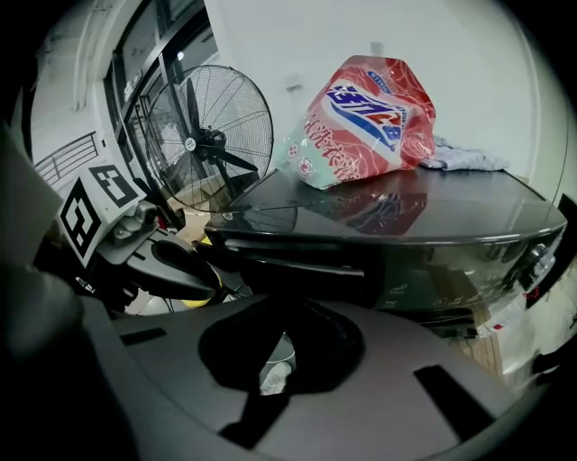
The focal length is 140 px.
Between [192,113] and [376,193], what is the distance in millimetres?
817

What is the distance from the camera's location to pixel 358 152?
5.56 inches

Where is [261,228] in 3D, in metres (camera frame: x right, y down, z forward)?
(-0.028, 0.002, 0.136)

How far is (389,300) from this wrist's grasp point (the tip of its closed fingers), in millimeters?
107

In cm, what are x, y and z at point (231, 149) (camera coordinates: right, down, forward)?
(-29.7, -39.8, 62.7)

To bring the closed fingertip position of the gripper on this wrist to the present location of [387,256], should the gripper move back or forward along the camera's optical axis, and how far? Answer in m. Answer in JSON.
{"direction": "back", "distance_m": 0.022}

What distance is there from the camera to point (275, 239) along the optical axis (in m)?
0.129

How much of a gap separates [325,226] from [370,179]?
0.371 ft

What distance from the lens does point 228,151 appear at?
631 millimetres

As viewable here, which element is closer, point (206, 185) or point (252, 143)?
point (252, 143)

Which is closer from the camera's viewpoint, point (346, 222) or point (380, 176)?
point (346, 222)

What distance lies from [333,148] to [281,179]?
14.1 cm

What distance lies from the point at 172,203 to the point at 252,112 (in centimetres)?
115.4

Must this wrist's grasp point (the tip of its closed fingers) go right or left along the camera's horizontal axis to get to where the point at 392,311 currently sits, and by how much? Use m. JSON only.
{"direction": "right", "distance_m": 0.119}

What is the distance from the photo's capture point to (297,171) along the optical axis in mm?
188

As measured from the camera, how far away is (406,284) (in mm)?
88

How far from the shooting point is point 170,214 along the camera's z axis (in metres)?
2.201

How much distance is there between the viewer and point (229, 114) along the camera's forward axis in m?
0.529

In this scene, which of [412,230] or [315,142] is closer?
[412,230]

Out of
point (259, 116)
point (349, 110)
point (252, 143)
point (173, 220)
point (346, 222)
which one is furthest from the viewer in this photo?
point (173, 220)

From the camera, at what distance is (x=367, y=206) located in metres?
0.117

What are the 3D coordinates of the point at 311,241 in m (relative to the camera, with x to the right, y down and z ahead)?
(0.019, 0.013, 0.108)

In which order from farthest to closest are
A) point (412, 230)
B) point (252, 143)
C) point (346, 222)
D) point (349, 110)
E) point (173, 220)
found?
point (173, 220) → point (252, 143) → point (349, 110) → point (346, 222) → point (412, 230)

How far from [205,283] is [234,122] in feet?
2.396

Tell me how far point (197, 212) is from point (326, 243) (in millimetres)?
1338

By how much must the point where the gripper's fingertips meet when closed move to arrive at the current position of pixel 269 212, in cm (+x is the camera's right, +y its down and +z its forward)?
(-1.6, -6.8, 5.3)

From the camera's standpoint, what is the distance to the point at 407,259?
3.05 inches
